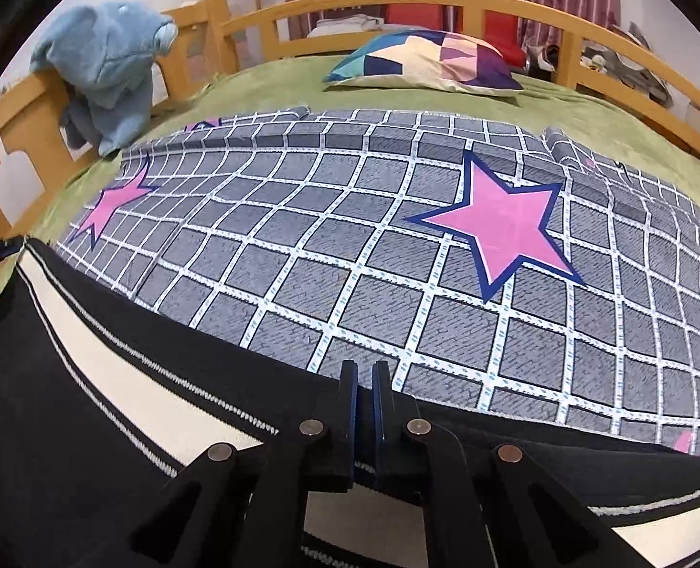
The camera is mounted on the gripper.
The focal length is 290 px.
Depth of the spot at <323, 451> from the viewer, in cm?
roughly 7.1 cm
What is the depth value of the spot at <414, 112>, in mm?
roughly 337 mm
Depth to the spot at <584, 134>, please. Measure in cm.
roughly 32.7 cm
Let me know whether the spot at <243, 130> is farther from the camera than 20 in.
nope
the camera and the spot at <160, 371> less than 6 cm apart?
nope
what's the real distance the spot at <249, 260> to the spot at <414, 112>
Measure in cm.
roughly 29.8 cm
